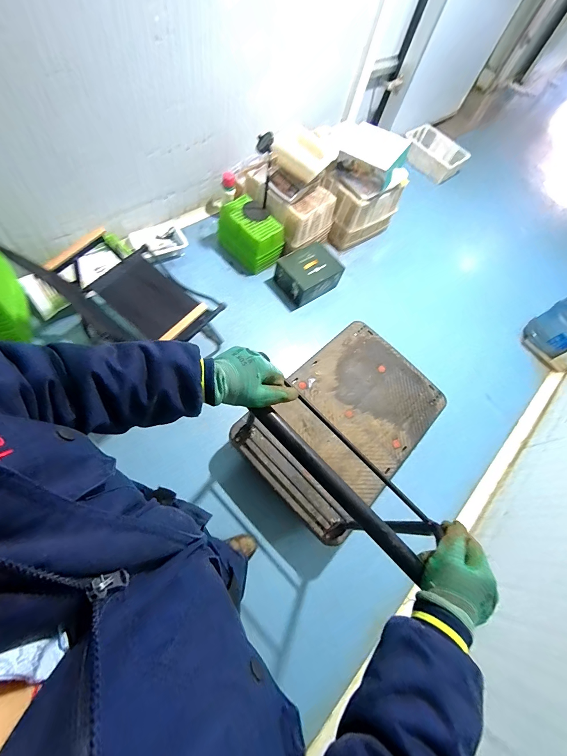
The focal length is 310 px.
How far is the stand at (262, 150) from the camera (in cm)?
149.1
